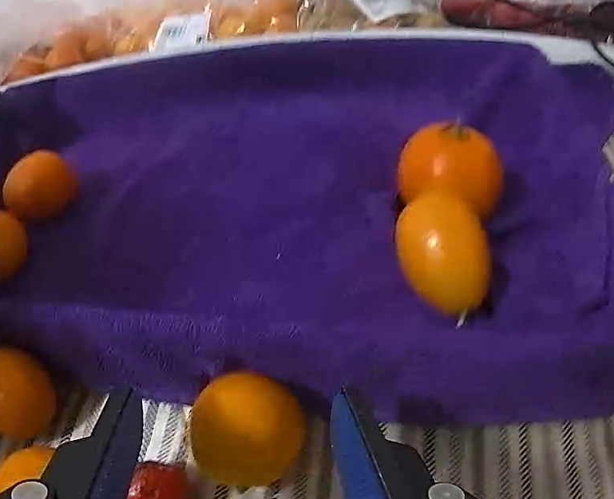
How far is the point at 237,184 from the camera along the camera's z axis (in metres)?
0.24

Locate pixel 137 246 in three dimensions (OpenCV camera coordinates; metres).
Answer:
(-0.077, -0.002, 0.215)

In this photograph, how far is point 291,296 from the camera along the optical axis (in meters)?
0.18

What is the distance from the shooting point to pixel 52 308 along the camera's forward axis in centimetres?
14.9

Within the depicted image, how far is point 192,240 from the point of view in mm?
213

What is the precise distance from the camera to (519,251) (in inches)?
7.08

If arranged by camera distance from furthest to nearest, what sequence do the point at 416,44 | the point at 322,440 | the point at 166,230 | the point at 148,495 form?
1. the point at 416,44
2. the point at 166,230
3. the point at 322,440
4. the point at 148,495

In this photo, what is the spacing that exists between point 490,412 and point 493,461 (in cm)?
1.6

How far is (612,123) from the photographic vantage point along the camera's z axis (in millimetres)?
233

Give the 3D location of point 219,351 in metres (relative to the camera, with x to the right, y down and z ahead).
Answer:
(-0.025, 0.029, 0.137)

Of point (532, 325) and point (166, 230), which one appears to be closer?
point (532, 325)

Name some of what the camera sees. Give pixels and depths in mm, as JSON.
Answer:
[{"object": "strawberry", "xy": [156, 495], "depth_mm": 121}, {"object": "loose orange", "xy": [247, 429], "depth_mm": 125}]

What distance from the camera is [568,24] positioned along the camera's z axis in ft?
0.93

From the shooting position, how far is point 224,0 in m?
0.36

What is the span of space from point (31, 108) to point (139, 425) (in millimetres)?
266

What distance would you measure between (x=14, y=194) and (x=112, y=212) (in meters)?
0.06

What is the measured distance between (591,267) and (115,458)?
0.528 ft

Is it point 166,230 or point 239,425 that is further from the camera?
point 166,230
